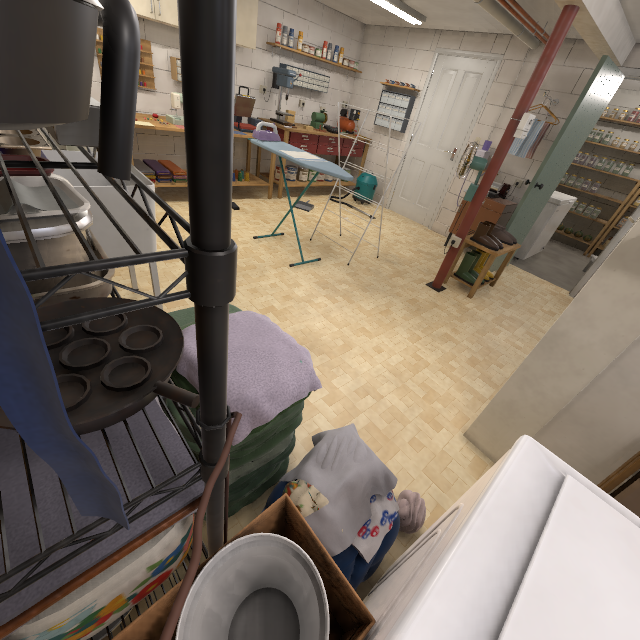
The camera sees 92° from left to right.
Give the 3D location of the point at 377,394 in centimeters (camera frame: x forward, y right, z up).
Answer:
(182.1, 33.9, -43.9)

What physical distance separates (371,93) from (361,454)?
543.2 centimetres

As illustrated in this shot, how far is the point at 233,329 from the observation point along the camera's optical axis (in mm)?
1012

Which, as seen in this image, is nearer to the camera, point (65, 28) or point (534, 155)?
point (65, 28)

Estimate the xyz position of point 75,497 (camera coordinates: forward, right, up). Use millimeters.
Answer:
(221, -175, -127)

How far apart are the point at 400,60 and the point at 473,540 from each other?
5.58 metres

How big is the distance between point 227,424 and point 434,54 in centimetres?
529.8

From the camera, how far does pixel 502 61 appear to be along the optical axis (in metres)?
3.49

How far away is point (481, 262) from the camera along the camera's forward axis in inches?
130.90

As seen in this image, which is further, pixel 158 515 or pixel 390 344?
pixel 390 344

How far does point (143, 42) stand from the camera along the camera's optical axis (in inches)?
122.07

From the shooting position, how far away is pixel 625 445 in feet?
3.84

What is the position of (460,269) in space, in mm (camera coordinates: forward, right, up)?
(3130, 1422, 511)

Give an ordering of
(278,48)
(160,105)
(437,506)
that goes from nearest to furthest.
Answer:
(437,506)
(160,105)
(278,48)

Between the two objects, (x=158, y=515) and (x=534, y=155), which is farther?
(x=534, y=155)

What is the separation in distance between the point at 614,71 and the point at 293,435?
3.96 m

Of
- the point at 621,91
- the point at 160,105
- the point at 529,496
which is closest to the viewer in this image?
the point at 529,496

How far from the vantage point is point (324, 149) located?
14.740ft

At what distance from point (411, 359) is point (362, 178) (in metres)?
3.65

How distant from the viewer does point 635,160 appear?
4.69 metres

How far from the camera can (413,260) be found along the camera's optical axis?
140.66 inches

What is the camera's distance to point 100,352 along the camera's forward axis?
402 mm

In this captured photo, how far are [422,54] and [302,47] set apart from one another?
1.58 metres
